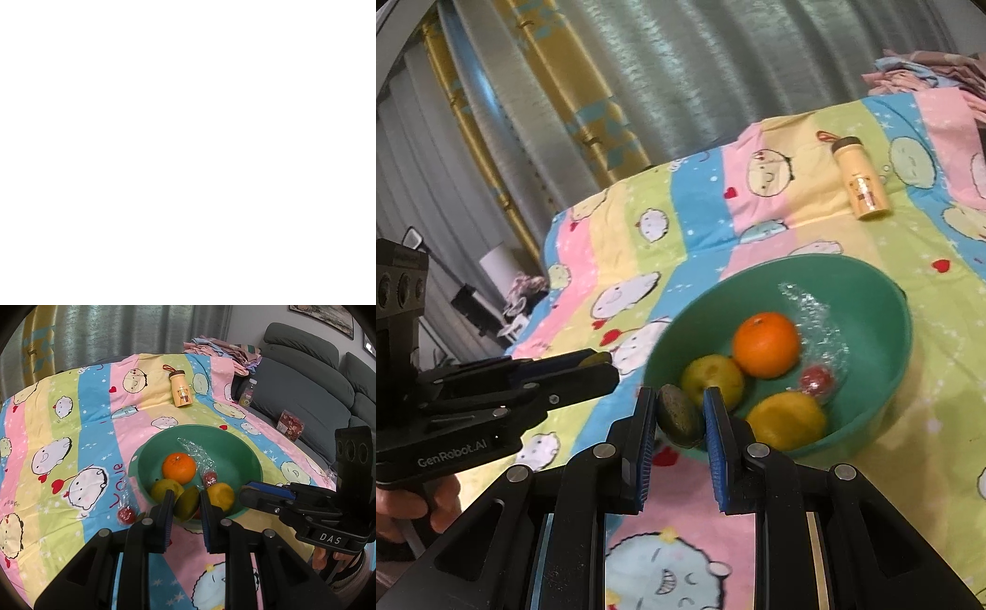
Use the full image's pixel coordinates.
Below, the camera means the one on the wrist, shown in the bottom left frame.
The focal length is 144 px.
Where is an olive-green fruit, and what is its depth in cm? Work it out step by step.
Pixel: (187, 505)
Opposite edges: (178, 518), (198, 488)
Apparent size = sqrt((198 - 178)**2 + (518 - 488)**2) = 36 px
Real size ~ 2.9 cm
Distance = focal length * real size / apparent size = 144 * 2.9 / 36 = 11.6 cm
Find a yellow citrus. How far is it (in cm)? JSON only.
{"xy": [222, 495], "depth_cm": 21.4}
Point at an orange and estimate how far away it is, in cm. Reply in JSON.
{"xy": [179, 467], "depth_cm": 25.1}
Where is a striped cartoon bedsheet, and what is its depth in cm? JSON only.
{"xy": [89, 403], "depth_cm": 38.6}
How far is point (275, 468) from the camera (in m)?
0.35
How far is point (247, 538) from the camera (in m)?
0.07
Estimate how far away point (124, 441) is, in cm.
34.6
